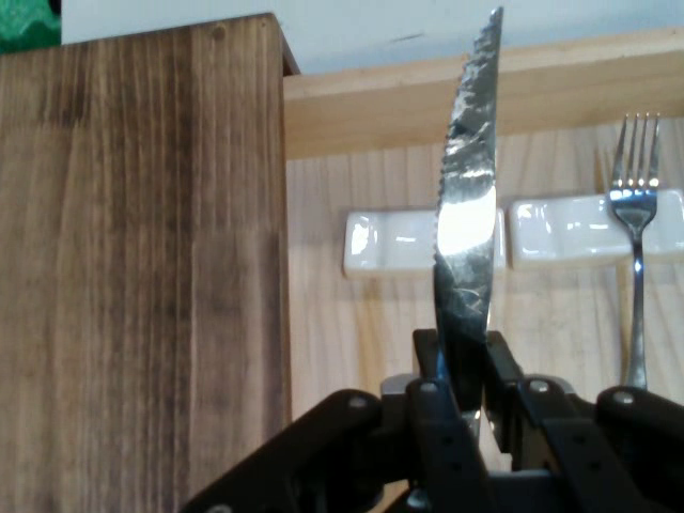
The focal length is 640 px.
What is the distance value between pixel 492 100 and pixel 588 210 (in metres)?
0.272

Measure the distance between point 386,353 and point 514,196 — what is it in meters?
0.137

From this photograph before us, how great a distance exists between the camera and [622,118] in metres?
0.429

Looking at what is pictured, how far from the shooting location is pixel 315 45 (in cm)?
51.1

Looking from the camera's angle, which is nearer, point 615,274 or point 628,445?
point 628,445

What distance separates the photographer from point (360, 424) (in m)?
0.127

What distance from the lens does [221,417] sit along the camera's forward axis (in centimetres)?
32.5

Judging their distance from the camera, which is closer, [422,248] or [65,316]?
[65,316]

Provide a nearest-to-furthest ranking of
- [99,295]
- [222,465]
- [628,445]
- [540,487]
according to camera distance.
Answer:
[540,487] → [628,445] → [222,465] → [99,295]

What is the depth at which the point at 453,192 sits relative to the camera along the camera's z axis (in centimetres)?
16.2

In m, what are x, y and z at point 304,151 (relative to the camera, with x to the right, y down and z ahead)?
(-0.027, -0.074, 0.455)

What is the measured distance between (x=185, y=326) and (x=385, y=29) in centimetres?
29.4

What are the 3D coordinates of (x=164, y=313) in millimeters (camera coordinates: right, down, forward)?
(-94, 31, 342)

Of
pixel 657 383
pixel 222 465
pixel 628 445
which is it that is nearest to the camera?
pixel 628 445

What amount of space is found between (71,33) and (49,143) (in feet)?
0.681

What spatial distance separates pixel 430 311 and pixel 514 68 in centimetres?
16.1

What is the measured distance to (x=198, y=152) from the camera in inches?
14.17

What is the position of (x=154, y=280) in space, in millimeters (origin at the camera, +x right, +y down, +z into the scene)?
(-101, 13, 347)

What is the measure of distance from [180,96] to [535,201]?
22.9 cm

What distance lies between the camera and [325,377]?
433mm

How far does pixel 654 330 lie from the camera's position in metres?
0.405

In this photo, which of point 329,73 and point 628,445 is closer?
point 628,445

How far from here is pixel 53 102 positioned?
1.264ft
